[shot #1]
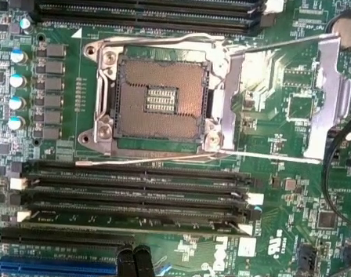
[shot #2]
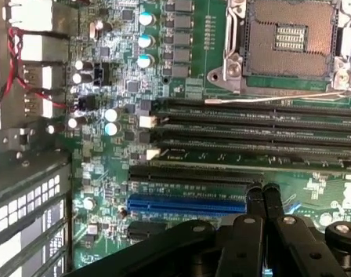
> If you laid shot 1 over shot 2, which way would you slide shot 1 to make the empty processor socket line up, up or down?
up
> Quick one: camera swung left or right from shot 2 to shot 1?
right
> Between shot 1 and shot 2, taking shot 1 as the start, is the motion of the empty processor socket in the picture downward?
no
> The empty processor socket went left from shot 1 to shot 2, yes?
no
